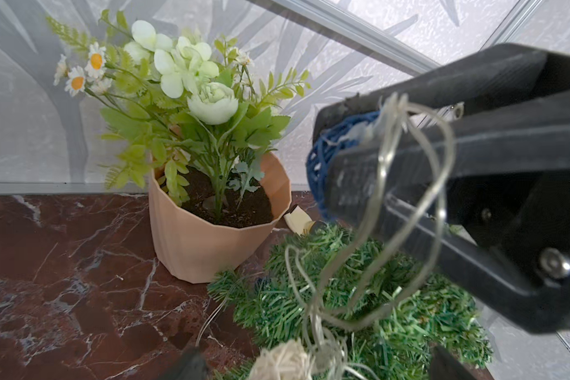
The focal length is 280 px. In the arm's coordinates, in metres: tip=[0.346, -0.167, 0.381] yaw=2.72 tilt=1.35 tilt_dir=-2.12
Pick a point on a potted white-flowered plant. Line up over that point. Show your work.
Potted white-flowered plant: at (195, 117)
Going straight down, the gripper lands: below the image
Offset right in the image ≈ -0.095 m
Offset up in the image ≈ 0.218 m
Image right, in the arm's axes = (cos(yaw), sin(yaw)) = (cos(2.72), sin(2.72)) = (-0.912, 0.409)
Image up, in the arm's axes = (-sin(yaw), cos(yaw)) = (-0.409, -0.912)
Move = offset right · image right + offset up · image up = -0.095 · (-0.912, 0.409) + 0.218 · (-0.409, -0.912) = (-0.003, -0.238) m
Goal = tip + move = (0.346, -0.167) + (-0.003, -0.238) = (0.343, -0.405) m
Distance to move = √((-0.003)² + (-0.238)²) = 0.238 m
Lined up already (within 0.02 m)? 0.238 ≥ 0.02, so no
